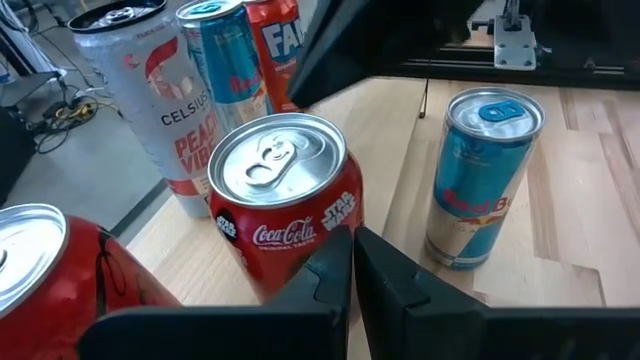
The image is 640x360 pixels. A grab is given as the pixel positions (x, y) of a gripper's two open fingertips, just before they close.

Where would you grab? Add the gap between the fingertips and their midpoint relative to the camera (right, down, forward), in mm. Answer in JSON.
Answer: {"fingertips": [[424, 139], [548, 165]], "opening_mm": 74, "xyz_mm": [102, -20, 205]}

